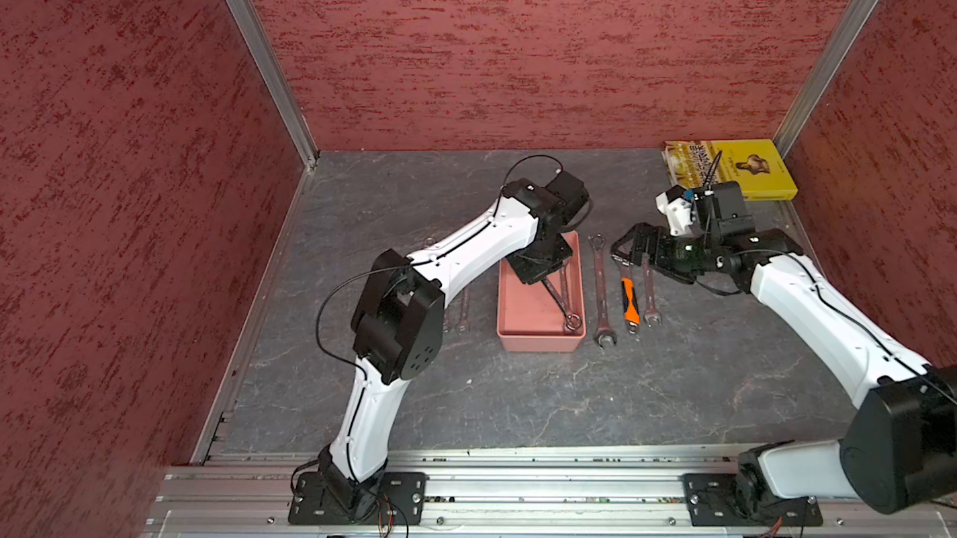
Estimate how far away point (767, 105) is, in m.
1.156
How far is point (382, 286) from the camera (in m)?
0.538
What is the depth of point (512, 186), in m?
0.679
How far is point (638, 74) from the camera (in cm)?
108.7
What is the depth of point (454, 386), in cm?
86.9
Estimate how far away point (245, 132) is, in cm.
98.8
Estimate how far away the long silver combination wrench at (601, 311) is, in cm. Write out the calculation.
Edges: (595, 274), (607, 348)
True span ≈ 15.3 cm
Span in the image = √((607 − 595)² + (348 − 274)²) = 75 px
Focal length ≈ 490 px
Distance = focal length × true span ÷ span in the image = 490 × 15.3 ÷ 75 = 100.0 cm
